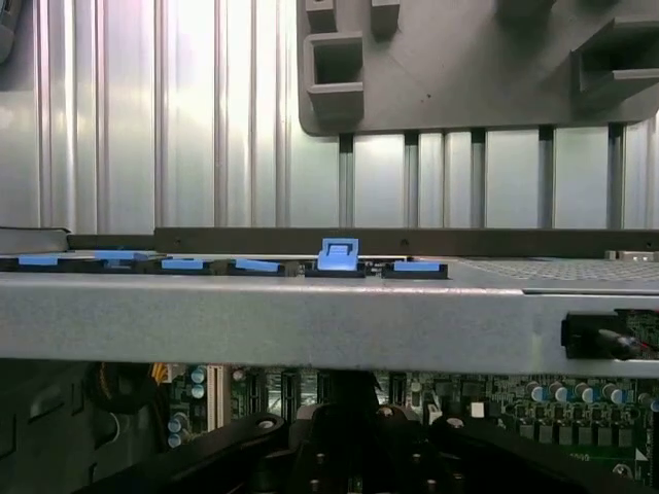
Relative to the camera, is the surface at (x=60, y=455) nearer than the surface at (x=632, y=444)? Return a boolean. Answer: True
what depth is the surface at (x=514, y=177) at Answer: Close to 0.242 m.
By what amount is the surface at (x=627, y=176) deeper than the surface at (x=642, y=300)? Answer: The gap is 0.159 m.
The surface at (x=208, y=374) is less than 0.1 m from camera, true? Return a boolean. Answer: False
